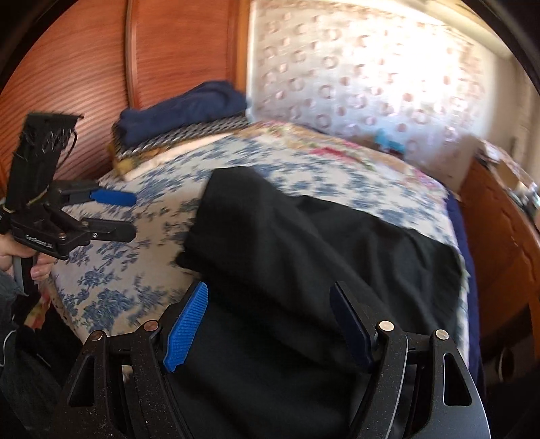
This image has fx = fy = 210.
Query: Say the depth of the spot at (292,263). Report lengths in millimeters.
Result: 148 millimetres
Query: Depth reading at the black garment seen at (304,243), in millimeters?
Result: 160 millimetres
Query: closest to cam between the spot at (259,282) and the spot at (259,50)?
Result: the spot at (259,282)
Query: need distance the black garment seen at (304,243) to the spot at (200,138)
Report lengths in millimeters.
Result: 373 millimetres
